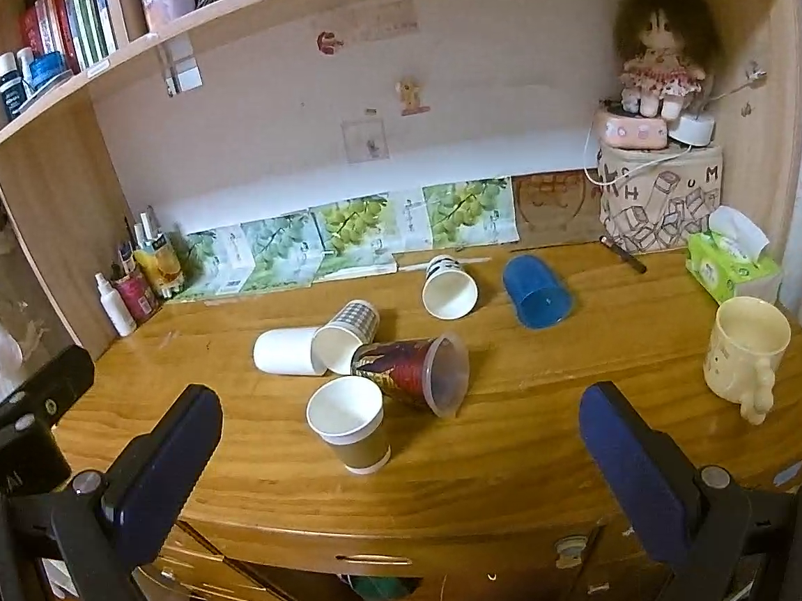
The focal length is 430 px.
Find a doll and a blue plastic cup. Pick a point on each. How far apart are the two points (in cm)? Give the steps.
Doll: at (665, 32), depth ~ 47.0 cm
Blue plastic cup: at (541, 299), depth ~ 51.1 cm
Gap in the image plane ~ 43.1 cm
Depth gap = 51.1 - 47.0 = 4.1 cm
Total distance = sqrt(gap in the image plane**2 + depth gap**2) = sqrt(43.1**2 + 4.1**2) = 43.3 cm
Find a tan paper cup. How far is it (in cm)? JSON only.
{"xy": [343, 409], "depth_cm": 37.7}
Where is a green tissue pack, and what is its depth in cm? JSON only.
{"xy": [718, 264], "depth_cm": 44.7}
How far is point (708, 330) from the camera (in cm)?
43.5
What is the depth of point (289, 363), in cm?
51.0
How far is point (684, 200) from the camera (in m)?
0.55
